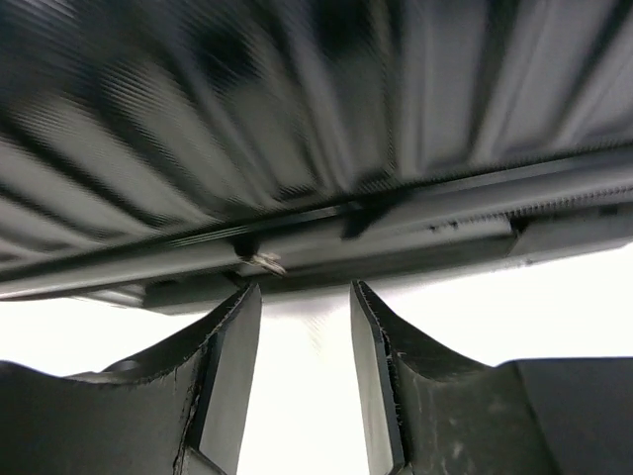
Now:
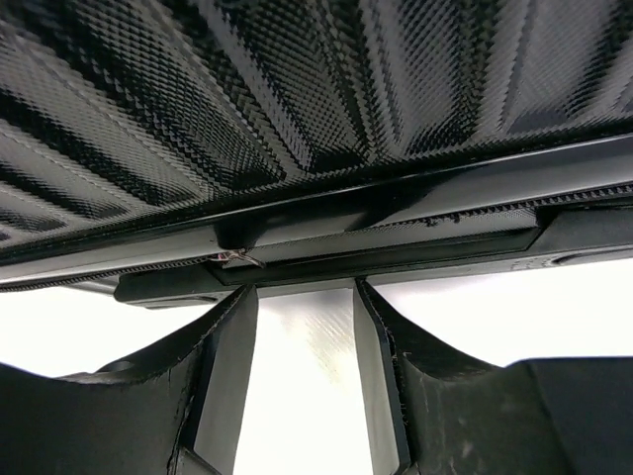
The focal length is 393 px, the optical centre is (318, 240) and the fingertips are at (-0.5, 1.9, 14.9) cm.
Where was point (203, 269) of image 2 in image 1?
[224, 277]
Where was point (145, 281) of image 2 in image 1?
[171, 289]
